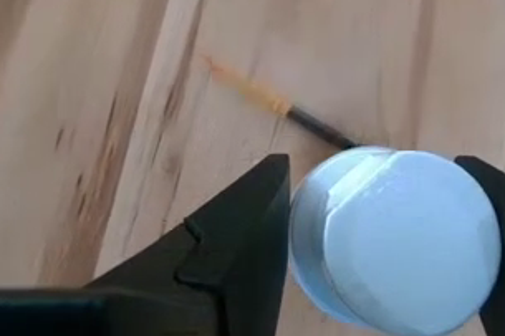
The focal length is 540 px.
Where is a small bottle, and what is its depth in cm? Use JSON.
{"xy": [393, 240], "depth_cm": 7.8}
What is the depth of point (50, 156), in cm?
17.0
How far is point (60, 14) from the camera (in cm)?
18.0
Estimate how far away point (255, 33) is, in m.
0.187
